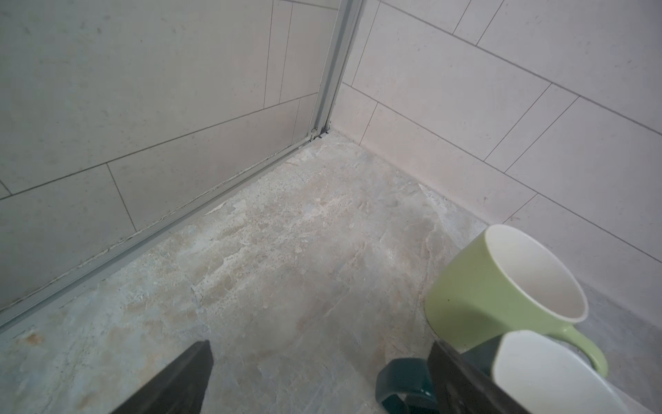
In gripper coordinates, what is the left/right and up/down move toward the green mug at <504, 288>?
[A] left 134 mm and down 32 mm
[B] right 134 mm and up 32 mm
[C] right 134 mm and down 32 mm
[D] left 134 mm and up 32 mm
[C] right 134 mm and down 32 mm
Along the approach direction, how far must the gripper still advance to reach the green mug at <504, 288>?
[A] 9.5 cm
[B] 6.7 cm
[B] 6.7 cm
